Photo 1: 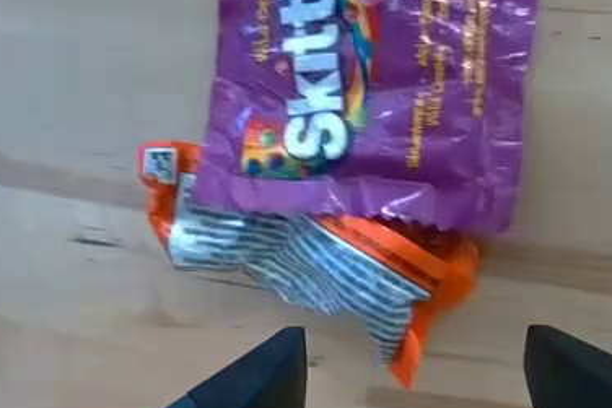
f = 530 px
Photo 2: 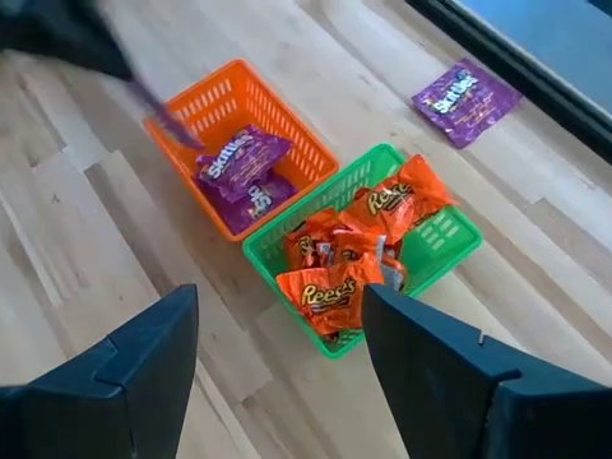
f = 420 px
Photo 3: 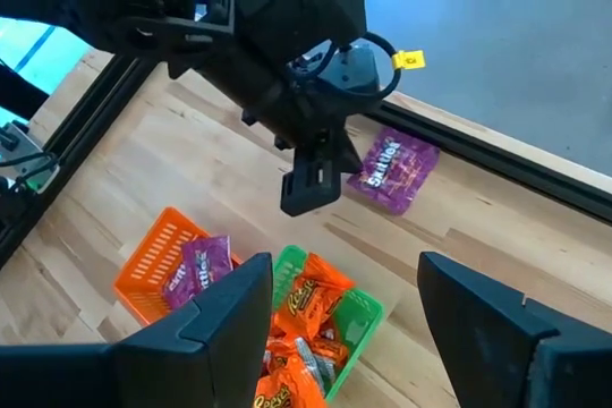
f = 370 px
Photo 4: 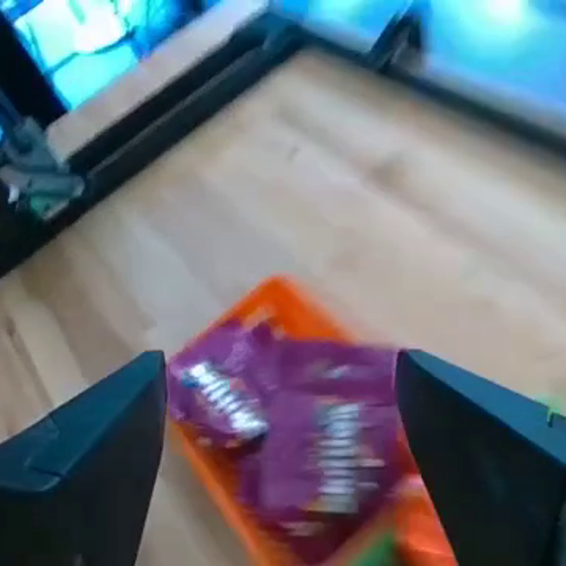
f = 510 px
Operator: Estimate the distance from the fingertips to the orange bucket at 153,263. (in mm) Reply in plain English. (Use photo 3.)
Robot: My estimate: 389 mm.
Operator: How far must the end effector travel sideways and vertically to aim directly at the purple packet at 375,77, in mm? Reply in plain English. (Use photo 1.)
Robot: Adjust 11 mm to the left and 52 mm up.
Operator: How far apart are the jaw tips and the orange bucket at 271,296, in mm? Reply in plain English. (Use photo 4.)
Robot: Distance is 220 mm.
